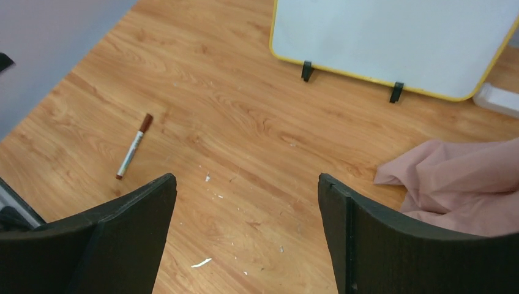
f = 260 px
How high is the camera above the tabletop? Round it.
42 centimetres.

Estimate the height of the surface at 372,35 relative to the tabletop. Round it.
8 centimetres.

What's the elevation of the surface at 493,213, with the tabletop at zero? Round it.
16 centimetres.

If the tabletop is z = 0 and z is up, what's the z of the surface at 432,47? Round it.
8 centimetres.

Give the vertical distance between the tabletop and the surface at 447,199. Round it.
10 centimetres.

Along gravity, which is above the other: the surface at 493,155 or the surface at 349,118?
The surface at 493,155.

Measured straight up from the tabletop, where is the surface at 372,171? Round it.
0 centimetres.

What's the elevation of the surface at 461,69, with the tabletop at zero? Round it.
6 centimetres.

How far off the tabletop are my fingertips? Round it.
28 centimetres.

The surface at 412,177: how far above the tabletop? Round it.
5 centimetres.

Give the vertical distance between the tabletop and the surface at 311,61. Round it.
4 centimetres.

